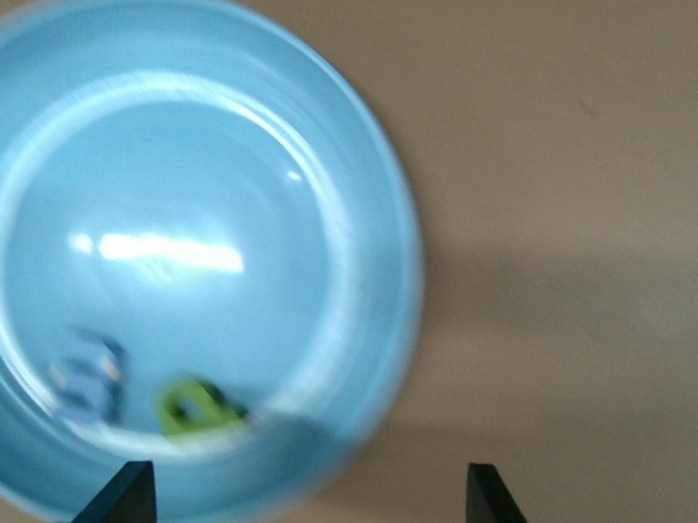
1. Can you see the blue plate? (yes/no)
Yes
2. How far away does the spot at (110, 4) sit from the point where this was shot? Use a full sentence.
The distance between the lens and the spot at (110, 4) is 19.1 centimetres.
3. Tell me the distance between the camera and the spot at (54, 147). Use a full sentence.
The picture puts the spot at (54, 147) at a depth of 21.0 centimetres.
